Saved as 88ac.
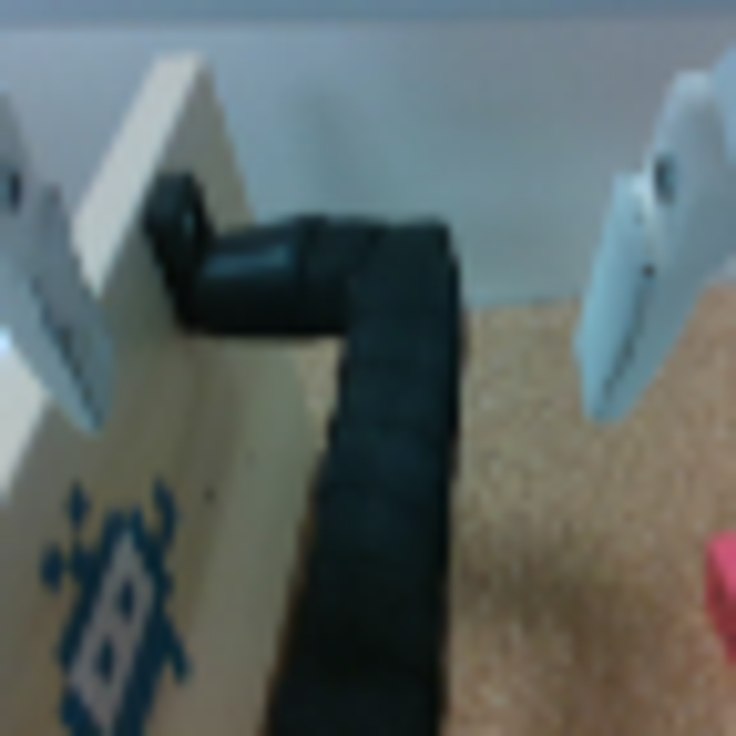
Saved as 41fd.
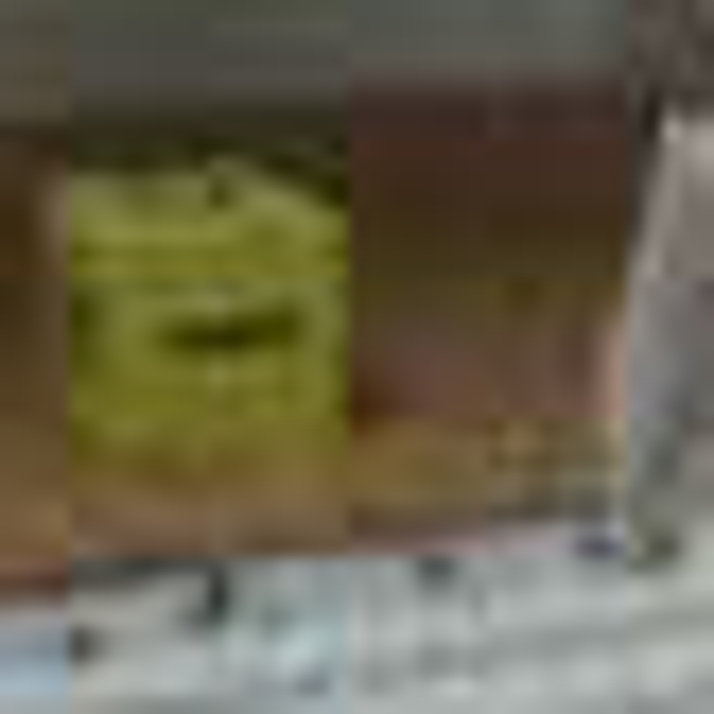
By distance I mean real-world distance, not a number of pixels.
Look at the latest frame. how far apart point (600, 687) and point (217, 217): 8.3 centimeters
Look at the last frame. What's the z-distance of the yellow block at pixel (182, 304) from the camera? 25.4 centimeters
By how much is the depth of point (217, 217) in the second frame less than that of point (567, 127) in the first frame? 17.8 centimeters
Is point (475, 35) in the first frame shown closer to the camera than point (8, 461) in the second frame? No
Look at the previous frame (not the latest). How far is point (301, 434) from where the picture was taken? 41.2 centimeters
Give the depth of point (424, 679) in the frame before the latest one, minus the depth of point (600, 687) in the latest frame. -4.6 centimeters
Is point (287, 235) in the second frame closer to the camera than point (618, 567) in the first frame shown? Yes
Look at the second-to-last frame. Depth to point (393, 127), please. 44.2 centimeters
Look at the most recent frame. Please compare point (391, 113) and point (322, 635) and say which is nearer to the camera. Point (322, 635)
